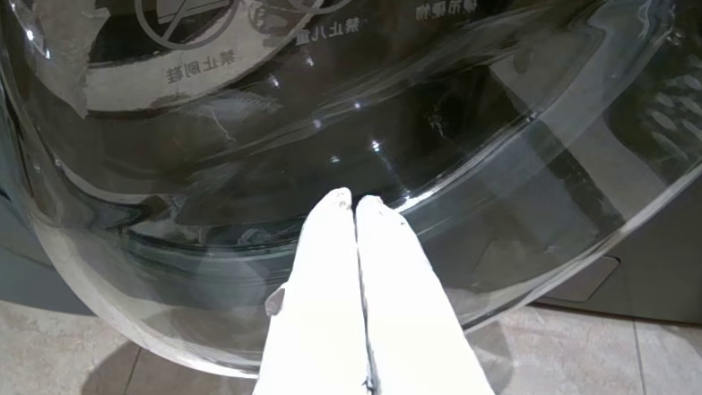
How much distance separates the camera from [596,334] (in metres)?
0.87

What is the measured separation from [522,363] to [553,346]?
5.6 cm

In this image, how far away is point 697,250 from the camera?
0.74 m

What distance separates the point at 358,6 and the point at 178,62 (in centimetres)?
10.3

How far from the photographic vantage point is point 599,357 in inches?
33.42

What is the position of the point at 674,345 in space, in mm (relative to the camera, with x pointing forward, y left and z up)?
(871, -458, -213)

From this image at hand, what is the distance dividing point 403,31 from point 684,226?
506 mm

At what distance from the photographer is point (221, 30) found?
295 millimetres

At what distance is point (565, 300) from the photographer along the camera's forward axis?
0.86 metres

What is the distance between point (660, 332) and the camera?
2.888 ft

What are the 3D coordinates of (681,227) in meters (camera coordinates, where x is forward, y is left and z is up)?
(0.708, -0.372, -0.037)

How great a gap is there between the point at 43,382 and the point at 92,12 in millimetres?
659

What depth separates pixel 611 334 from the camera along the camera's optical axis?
2.858ft

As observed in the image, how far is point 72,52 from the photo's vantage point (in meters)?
0.26

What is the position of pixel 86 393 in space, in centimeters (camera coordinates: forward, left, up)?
(73.7, 35.3, -26.1)

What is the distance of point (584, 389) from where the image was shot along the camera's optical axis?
82.1 centimetres
